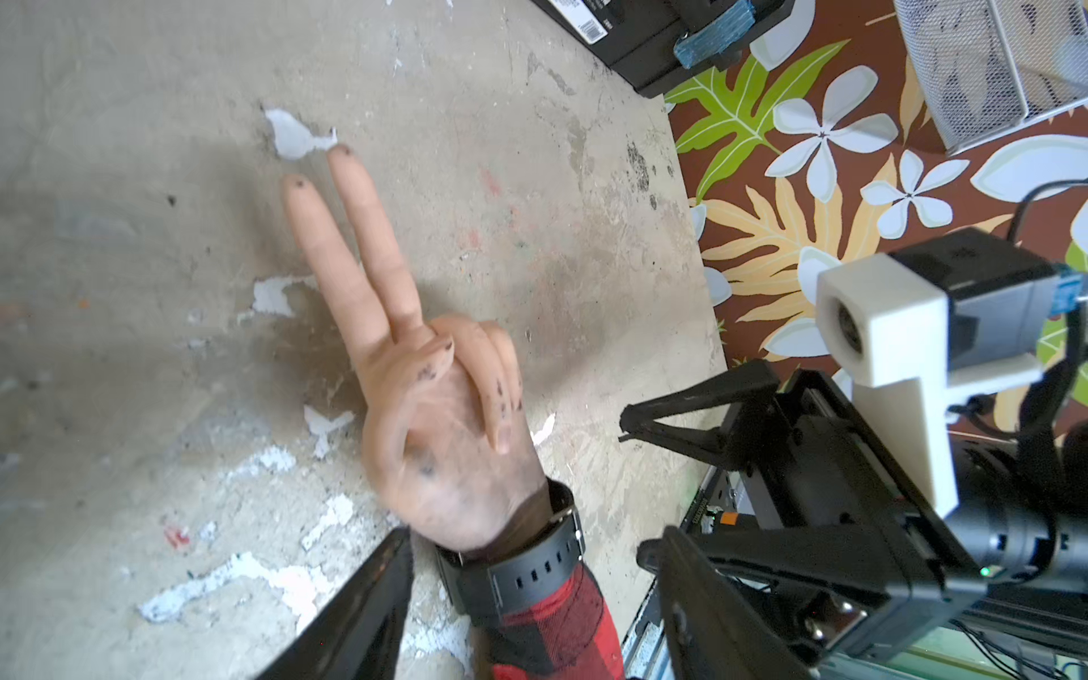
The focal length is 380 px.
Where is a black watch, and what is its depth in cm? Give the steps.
Position in the image: (493, 591)
Edge pixels: (450, 598), (579, 518)
Size in pixels = sqrt((579 - 450)^2 + (598 - 518)^2) = 152 px
Physical size: about 6.6 cm
Depth = focal length * physical size / size in pixels = 380 * 6.6 / 152 = 16.5 cm
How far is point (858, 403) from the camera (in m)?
0.171
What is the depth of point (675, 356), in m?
0.475
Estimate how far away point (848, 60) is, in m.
0.496
